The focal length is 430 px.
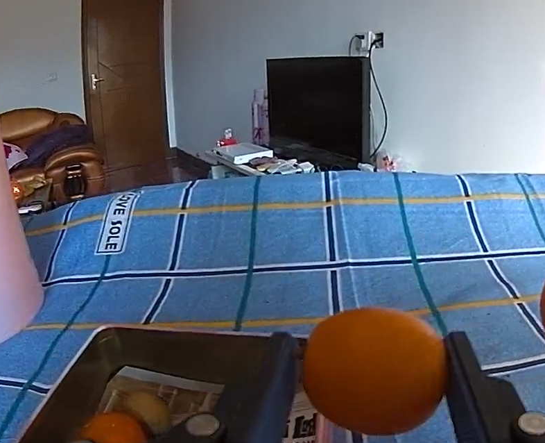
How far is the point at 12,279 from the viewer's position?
336 mm

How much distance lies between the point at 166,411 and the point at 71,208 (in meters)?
0.337

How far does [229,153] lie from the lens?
7.645ft

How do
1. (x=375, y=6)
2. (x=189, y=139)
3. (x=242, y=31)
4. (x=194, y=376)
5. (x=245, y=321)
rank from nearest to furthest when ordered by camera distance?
(x=194, y=376)
(x=245, y=321)
(x=375, y=6)
(x=242, y=31)
(x=189, y=139)

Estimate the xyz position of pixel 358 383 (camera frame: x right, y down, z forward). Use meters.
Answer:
(0.020, 0.039, 0.096)

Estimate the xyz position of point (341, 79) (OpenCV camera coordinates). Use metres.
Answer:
(0.266, -0.585, 1.663)

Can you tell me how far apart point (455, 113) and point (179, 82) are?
10.824ft

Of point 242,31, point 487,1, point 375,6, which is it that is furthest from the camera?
point 242,31

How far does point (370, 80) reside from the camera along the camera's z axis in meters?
1.721

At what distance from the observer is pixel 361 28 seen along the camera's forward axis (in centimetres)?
173.6

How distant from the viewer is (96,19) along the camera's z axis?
366.0 centimetres

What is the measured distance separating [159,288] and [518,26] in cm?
131.5

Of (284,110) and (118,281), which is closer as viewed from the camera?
(118,281)

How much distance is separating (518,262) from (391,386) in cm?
35.1

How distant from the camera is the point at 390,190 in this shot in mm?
449

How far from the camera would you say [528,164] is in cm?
118.8

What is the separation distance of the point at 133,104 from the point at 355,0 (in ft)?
10.000

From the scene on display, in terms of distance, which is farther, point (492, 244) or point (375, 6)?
point (375, 6)

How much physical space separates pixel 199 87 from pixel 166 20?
111.6 centimetres

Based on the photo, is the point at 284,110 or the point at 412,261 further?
the point at 284,110

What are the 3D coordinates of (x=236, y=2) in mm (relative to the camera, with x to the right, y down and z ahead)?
(-325, -1532, 2724)

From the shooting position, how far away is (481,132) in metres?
1.327

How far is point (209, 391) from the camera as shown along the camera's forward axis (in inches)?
10.07
